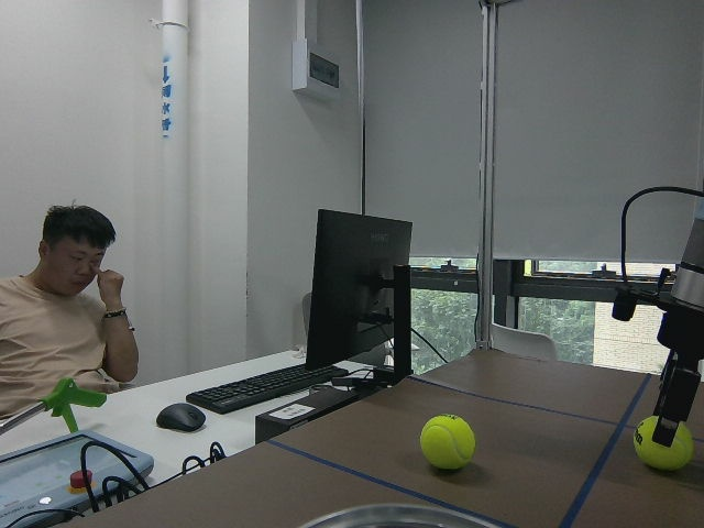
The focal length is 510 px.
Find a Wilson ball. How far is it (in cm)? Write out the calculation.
Position in the image: (448, 442)
Edge pixels: (447, 414), (447, 469)
Size in the image = 469 - 414 = 55 px
Physical size ≈ 6.6 cm
Distance = focal length * physical size / size in the image = 510 * 6.6 / 55 = 61.2 cm
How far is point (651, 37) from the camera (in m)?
2.278
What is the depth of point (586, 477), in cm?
63.3
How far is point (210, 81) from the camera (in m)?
2.471
